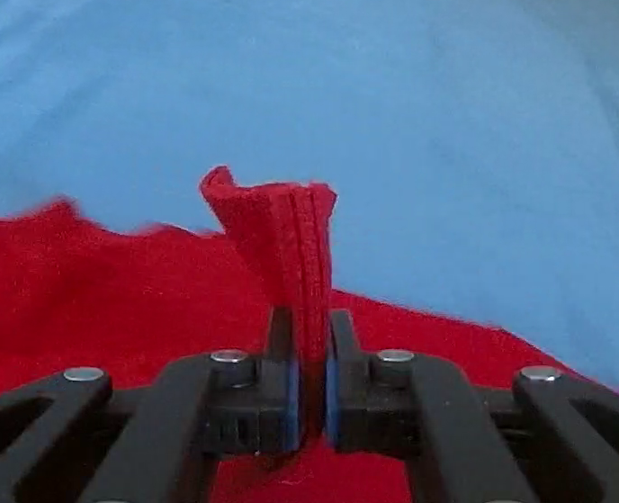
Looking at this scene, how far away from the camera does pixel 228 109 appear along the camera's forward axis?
39.2 centimetres

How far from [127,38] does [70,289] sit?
0.875 ft

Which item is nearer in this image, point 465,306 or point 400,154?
point 465,306

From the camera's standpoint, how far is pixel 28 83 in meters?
0.405

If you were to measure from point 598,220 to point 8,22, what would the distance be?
0.457 metres

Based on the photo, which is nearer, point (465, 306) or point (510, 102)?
point (465, 306)

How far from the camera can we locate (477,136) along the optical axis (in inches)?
15.12

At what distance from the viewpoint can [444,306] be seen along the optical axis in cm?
27.4

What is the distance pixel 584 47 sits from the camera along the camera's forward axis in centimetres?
51.2

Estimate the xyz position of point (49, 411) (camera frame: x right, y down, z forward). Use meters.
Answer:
(-0.032, 0.021, 0.079)

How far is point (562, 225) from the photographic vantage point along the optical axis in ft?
1.051

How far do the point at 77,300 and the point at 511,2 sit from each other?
0.499 metres

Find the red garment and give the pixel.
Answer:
(288, 243)

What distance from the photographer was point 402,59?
46.3 centimetres

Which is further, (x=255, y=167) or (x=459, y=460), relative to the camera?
(x=255, y=167)

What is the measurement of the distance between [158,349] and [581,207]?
0.734 feet

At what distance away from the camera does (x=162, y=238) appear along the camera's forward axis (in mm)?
297

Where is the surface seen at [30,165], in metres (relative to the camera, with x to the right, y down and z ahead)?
(-0.148, -0.043, 0.333)
